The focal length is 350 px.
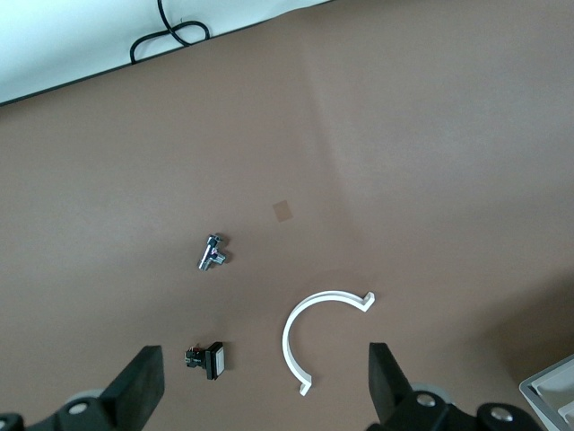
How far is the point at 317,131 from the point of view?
20.88 inches

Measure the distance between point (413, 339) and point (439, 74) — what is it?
40.7cm

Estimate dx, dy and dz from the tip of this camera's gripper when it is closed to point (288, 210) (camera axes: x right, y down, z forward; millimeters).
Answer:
(8, -76, 382)

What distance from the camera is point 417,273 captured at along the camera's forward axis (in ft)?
1.769

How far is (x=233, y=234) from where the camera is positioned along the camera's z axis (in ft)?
1.826

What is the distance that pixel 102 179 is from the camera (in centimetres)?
56.6

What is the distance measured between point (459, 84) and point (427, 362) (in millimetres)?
430

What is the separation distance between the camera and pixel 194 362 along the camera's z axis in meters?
0.565

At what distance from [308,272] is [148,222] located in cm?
27.4

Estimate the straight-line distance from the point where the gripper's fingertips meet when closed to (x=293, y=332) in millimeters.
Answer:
419

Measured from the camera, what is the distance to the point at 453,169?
52.0 cm

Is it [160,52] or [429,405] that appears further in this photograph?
[160,52]

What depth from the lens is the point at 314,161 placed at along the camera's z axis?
53.5cm

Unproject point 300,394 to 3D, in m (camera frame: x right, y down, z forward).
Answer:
(0.017, 0.291, 0.575)

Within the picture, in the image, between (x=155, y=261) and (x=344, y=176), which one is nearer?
(x=344, y=176)

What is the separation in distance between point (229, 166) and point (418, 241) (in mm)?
316

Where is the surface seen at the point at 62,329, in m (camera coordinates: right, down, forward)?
(-0.395, 0.190, 0.598)

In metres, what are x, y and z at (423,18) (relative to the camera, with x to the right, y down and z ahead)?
(0.196, -0.294, 0.503)

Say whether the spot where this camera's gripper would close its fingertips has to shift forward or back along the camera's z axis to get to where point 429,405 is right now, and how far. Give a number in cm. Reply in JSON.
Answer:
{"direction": "back", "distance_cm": 6.4}

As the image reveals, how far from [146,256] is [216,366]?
0.212 meters

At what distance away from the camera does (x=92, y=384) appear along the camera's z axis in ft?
1.979

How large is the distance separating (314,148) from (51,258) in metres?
0.480

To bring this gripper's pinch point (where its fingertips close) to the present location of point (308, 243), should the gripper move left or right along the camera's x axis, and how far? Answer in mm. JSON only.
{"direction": "right", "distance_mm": 40}

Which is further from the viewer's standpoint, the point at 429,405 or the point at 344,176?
the point at 344,176

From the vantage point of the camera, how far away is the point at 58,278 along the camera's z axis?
0.590 meters
